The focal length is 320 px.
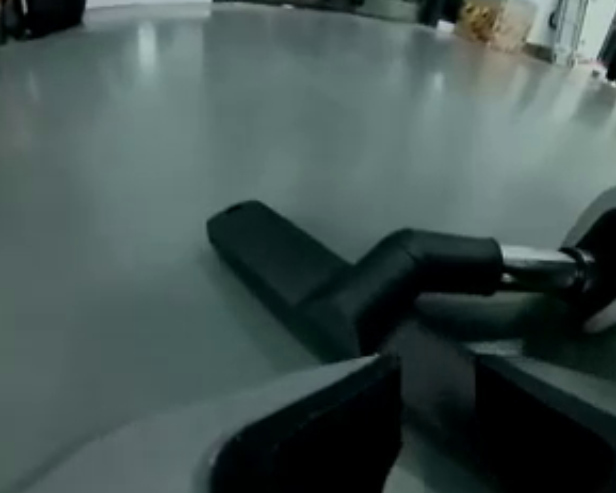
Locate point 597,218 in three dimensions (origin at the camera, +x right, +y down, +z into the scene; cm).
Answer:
(23.1, -1.6, 18.9)

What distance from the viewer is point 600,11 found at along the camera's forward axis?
2.21 m

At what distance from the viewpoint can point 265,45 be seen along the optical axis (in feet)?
2.83

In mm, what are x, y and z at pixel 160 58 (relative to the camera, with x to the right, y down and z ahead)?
(-366, -405, 697)

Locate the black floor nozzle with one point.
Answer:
(278,261)

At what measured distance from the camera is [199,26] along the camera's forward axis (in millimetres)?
1008

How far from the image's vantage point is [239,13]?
1.32 m

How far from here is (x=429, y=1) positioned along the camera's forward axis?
78.61 inches

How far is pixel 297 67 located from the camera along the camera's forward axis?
71.4 centimetres

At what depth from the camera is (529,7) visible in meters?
1.78

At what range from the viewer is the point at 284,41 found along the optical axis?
941mm
